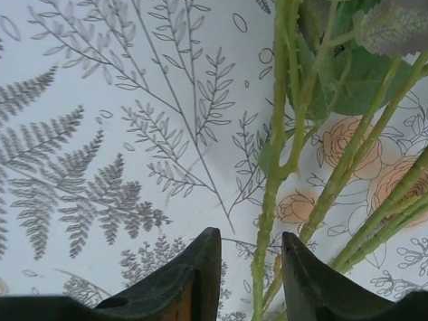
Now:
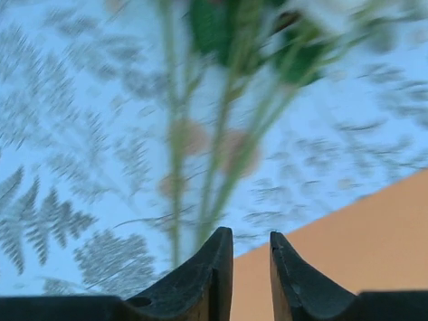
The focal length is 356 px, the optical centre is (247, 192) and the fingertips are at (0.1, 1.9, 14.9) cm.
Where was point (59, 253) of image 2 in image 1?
[101, 249]
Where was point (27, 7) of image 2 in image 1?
out of view
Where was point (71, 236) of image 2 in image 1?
[126, 232]
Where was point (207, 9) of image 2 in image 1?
out of view
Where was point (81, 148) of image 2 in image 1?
[184, 112]
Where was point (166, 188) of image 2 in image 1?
[290, 210]
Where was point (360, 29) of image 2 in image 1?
out of view
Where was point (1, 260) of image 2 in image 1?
[13, 234]
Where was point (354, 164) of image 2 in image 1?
out of view
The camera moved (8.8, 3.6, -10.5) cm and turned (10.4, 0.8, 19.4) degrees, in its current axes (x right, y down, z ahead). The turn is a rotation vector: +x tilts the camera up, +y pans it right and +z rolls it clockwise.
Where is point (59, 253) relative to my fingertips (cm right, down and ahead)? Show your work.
In image 1: (101, 249)
Lens distortion: small
With the camera's turn undone = (101, 249) rotated by (-10.4, -0.8, -19.4) degrees = (127, 368)
Parallax in y = 368 - 253 = 115 px
Pixels from centre = 368 - 192 = 176 px
Depth = (focal length × move down - pixels from centre × move ahead) / parallax = (356 × 3.6 - 176 × (-10.5)) / 115 = (1281.6 - (-1848)) / 115 = 3129.6 / 115 = 27.2 cm
Right of the camera = (x - centre x) × depth / focal length = (59 - 247) × 27.2 / 356 = -14.4 cm
Down from the camera = (y - centre y) × depth / focal length = (253 - 192) × 27.2 / 356 = 4.7 cm
From the fingertips = (right, down, depth) - fingertips = (-14.4, 4.7, 27.2) - (0.1, 1.9, 14.9) = (-14.5, 2.8, 12.3) cm
Is that point where the fingertips would close? no
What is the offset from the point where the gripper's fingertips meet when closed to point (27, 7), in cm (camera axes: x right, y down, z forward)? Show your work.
In image 1: out of view, so can't triangulate
Depth ≈ 24.0 cm
Right of the camera ≈ -15.0 cm
Down from the camera ≈ -12.7 cm
From the fingertips = (right, down, depth) - fingertips = (-15.0, -12.7, 24.0) - (0.1, 1.9, 14.9) = (-15.1, -14.6, 9.1) cm
Is that point where the fingertips would close? no
